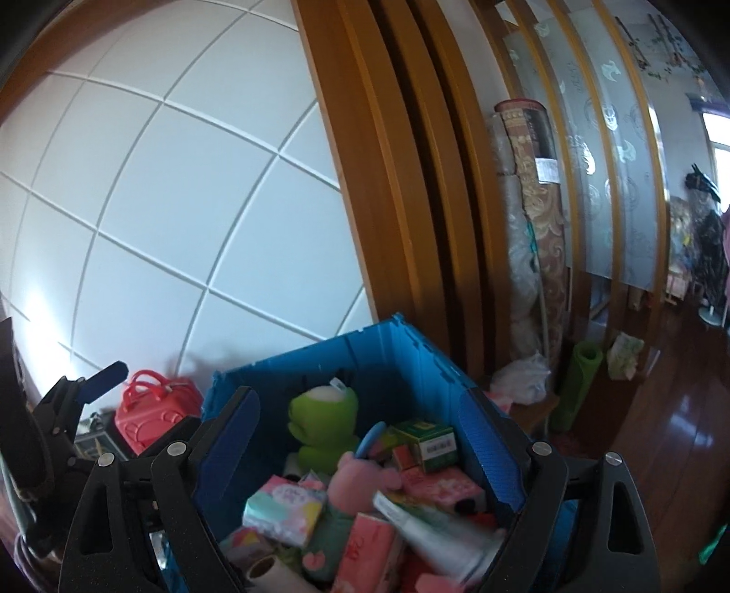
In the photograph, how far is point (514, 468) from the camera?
0.210 feet

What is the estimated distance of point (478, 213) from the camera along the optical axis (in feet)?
2.557

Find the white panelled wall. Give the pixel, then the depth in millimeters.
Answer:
(159, 205), 589 millimeters

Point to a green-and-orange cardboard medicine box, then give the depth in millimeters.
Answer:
(428, 439), 353 millimeters

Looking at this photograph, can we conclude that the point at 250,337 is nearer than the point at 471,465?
No

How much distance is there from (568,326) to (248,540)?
53.86 inches

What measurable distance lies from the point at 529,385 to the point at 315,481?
31.14 inches

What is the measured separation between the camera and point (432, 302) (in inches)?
30.94

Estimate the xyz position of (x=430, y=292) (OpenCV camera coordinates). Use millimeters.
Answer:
(201, -54, 774)

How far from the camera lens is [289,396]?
547 mm

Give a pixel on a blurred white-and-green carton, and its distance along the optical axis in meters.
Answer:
(428, 533), 0.196 meters

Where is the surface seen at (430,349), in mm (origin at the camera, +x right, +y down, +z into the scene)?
(110, 58, 422)

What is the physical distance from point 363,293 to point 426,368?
472mm

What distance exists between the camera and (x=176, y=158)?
0.567 meters

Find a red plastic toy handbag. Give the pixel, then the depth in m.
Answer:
(153, 419), 0.568 m

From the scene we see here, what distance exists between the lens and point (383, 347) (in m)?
0.584

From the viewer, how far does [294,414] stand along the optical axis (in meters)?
0.497

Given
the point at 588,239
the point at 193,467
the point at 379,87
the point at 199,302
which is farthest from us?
the point at 588,239

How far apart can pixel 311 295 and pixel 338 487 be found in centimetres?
59.8

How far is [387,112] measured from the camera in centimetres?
57.9

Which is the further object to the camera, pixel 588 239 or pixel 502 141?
pixel 588 239
